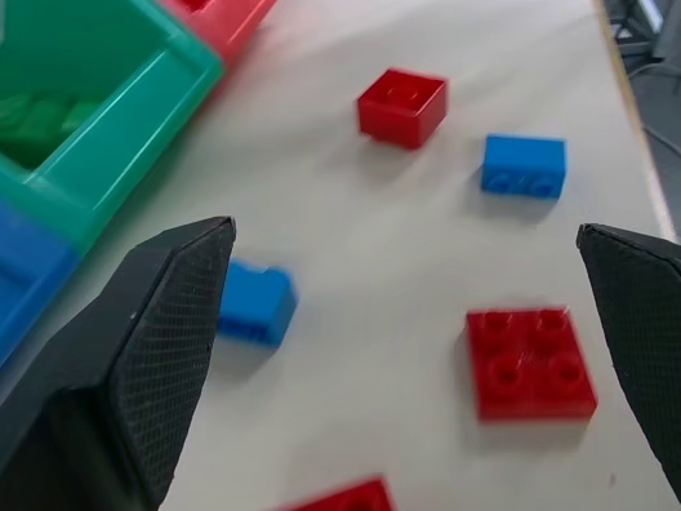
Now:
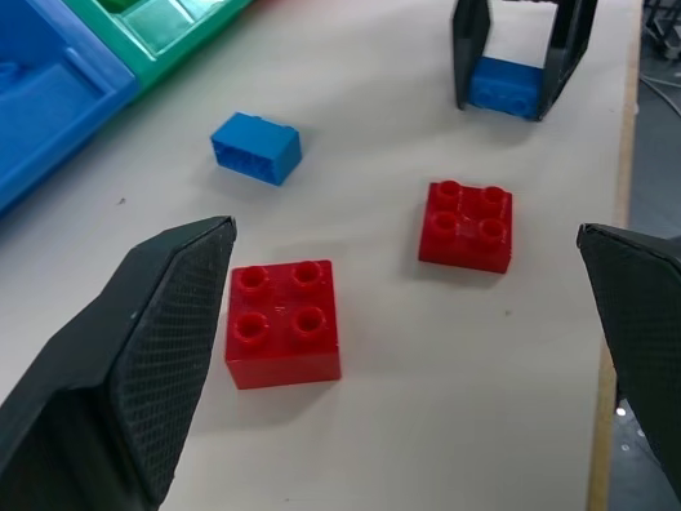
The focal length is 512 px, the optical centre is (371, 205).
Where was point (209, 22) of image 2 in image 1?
[151, 149]
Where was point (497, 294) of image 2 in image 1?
[596, 459]
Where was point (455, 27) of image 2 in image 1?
moved
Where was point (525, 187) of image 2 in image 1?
[576, 292]
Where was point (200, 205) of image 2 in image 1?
hidden
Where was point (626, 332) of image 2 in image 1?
on the gripper
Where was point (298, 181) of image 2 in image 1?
[302, 337]
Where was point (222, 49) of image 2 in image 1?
[170, 170]
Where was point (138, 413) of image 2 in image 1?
on the gripper
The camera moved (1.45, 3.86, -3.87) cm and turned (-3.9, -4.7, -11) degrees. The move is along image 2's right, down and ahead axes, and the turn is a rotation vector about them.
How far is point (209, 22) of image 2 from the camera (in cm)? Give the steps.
Same point in image 1: (151, 149)
Lens distortion: small
Without the rotation = (151, 149) rotated by (3.9, 4.7, 11) degrees = (214, 79)
Parallax in y = 79 - 22 = 57 px
Pixels from centre = 79 - 205 = -126 px
Depth = (focal length · move down - pixels from centre · move ahead) / parallax = (512 · 3.86 - (-126) · (-3.87)) / 57 = (1976.32 - 487.62) / 57 = 1488.7 / 57 = 26.1 cm
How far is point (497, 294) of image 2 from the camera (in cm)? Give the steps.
Same point in image 1: (596, 459)
Lens distortion: small
Without the rotation = (596, 459) rotated by (3.9, 4.7, 11) degrees = (589, 467)
Parallax in y = 467 - 294 = 173 px
Pixels from centre = 467 - 205 = 262 px
Depth = (focal length · move down - pixels from centre · move ahead) / parallax = (512 · 3.86 - 262 · (-3.87)) / 173 = (1976.32 - (-1013.94)) / 173 = 2990.26 / 173 = 17.3 cm
